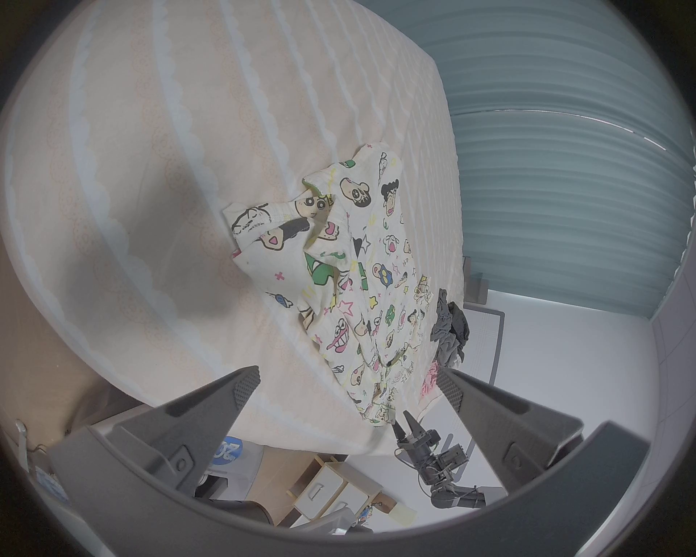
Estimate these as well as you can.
1. When you look at this photo, can you tell me which of the two, the point at (407, 238) or the point at (493, 373), is positioned farther away from the camera that took it? Tell me briefly.
It's the point at (493, 373).
2. When you look at this photo, can you tell me which of the two, the point at (414, 116) or the point at (489, 349), is positioned farther away from the camera that took it? Tell me briefly.
It's the point at (489, 349).
3. When you look at this photo, can you tell me which of the two, the point at (346, 108) or the point at (477, 251), is positioned farther away from the camera that took it? Tell me briefly.
It's the point at (477, 251).
4. Estimate how far from the lens the point at (332, 293) is. Tell me briefly.
203 millimetres from the camera.
5. How much is the distance from the point at (489, 349) to the point at (493, 373)? Tell me briefly.
About 218 millimetres, straight-line.
6. Can you estimate how far the point at (477, 251) is from the point at (332, 293)? Tell me briefly.
They're about 1889 millimetres apart.
